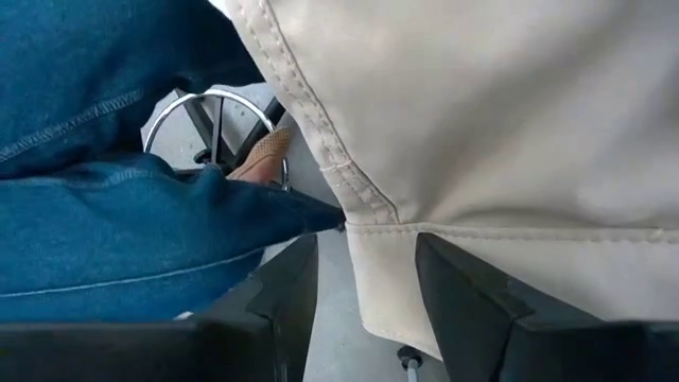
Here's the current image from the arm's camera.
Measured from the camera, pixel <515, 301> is 6.3 centimeters away.
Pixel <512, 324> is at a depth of 6.1 centimeters.
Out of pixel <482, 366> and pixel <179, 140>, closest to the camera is pixel <482, 366>.
